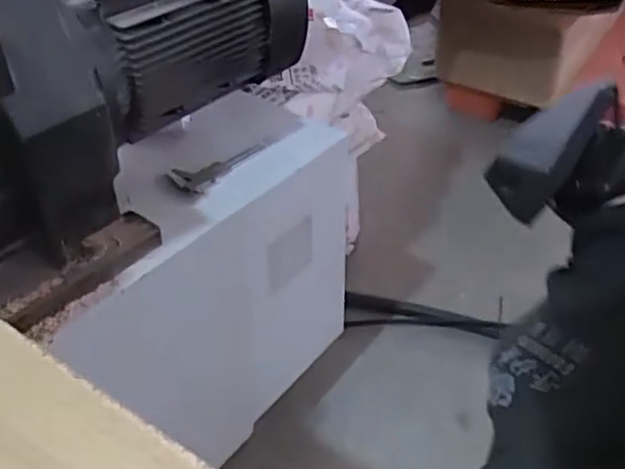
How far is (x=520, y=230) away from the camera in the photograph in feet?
4.971

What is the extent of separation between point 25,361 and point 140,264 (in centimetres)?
40.4

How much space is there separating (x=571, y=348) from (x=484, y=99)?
74.30 inches

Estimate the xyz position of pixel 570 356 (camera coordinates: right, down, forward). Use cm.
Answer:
(9.0, 4.2, 23.1)

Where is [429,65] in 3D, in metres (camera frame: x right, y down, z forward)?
(0.399, -0.575, 2.240)

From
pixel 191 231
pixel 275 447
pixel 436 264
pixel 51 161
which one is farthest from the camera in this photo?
pixel 436 264

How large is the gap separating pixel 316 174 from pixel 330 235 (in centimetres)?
17.1

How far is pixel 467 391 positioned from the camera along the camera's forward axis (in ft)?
4.185

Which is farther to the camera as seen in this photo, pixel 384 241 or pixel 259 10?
pixel 384 241

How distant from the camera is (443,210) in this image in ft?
5.045

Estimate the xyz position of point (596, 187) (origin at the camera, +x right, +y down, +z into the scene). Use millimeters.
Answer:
(115, -19, 263)

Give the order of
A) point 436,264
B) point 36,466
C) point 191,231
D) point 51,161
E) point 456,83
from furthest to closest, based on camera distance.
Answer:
point 456,83 > point 436,264 > point 191,231 > point 51,161 > point 36,466

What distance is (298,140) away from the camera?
97.2 centimetres

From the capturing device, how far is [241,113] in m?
0.987

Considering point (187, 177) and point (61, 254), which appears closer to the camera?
point (61, 254)

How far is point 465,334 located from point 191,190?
73.3cm

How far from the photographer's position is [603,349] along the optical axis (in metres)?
0.225

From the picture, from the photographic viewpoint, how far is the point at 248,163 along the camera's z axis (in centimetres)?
92.4

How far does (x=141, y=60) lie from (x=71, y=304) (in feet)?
0.874

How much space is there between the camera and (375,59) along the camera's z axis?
1.295m

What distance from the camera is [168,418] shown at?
3.768 ft

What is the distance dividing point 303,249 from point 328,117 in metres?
0.340

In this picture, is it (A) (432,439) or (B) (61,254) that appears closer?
(B) (61,254)
